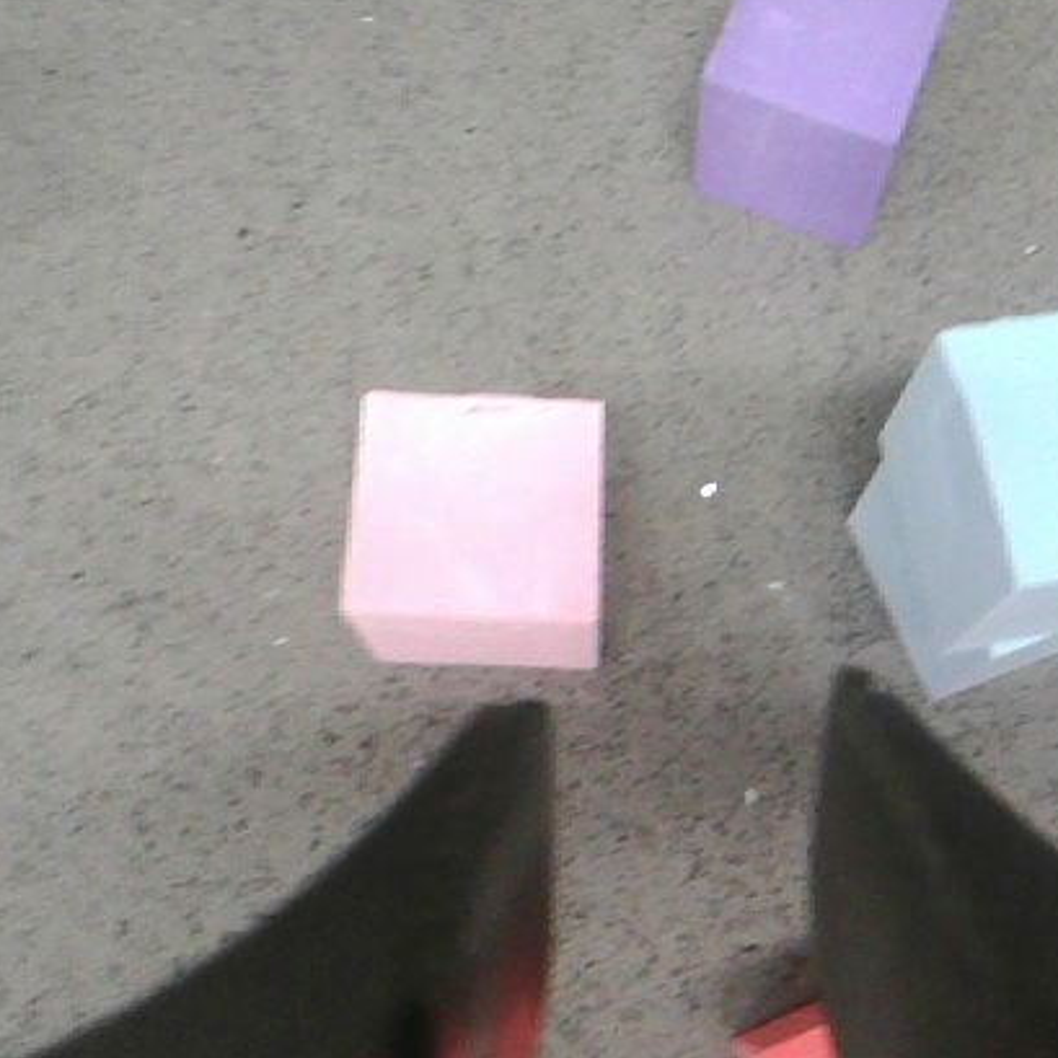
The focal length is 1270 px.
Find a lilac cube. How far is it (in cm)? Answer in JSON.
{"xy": [818, 63], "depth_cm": 37.0}
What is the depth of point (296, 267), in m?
0.405
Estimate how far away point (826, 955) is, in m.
0.112
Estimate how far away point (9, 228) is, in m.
0.404
